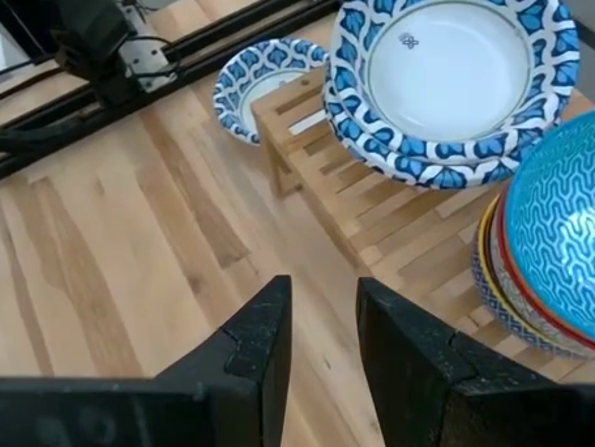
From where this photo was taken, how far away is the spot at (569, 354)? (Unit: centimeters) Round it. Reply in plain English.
Roughly 25cm.
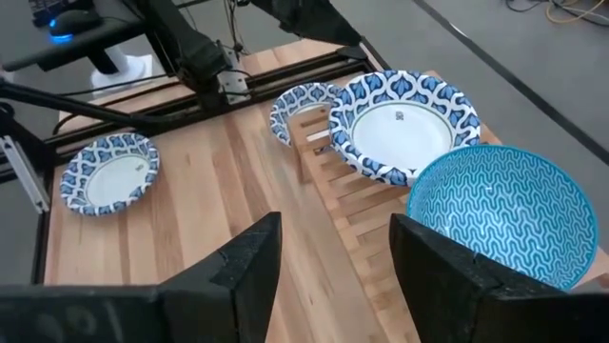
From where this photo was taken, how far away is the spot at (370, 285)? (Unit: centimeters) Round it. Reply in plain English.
Roughly 33cm.
